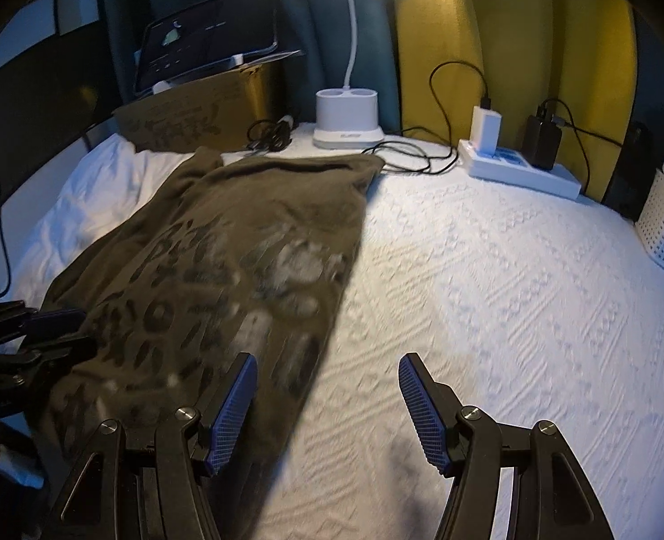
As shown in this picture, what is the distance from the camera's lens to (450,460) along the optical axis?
0.188 ft

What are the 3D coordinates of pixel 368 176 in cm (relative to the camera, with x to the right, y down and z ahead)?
(3.4, -8.8, 24.9)

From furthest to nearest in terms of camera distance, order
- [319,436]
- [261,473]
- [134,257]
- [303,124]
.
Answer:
[303,124]
[134,257]
[319,436]
[261,473]

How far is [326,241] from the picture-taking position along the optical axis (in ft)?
0.65

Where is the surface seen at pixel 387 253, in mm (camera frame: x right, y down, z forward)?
(42, -13, 212)

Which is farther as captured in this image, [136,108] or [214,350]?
[136,108]

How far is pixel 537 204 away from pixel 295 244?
0.29 m

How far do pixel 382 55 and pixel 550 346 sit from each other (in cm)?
39.7

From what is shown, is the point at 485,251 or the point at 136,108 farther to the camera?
the point at 136,108

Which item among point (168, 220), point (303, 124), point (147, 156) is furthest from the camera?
point (303, 124)

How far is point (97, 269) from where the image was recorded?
17.8cm

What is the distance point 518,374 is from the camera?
0.436ft

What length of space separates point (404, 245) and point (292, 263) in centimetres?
9.2

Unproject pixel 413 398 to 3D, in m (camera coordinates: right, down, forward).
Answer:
(0.032, 0.049, 0.095)

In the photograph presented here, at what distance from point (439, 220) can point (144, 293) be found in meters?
0.25

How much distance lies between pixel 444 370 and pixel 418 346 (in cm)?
2.2

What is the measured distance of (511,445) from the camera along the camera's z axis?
0.06 m

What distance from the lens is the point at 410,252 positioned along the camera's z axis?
8.32 inches

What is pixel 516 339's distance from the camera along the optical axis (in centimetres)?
15.0

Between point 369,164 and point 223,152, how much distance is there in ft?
0.81

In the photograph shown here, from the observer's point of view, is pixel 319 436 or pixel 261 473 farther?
pixel 319 436

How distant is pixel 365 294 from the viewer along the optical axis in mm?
185

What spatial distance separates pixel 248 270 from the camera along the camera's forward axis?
175 mm
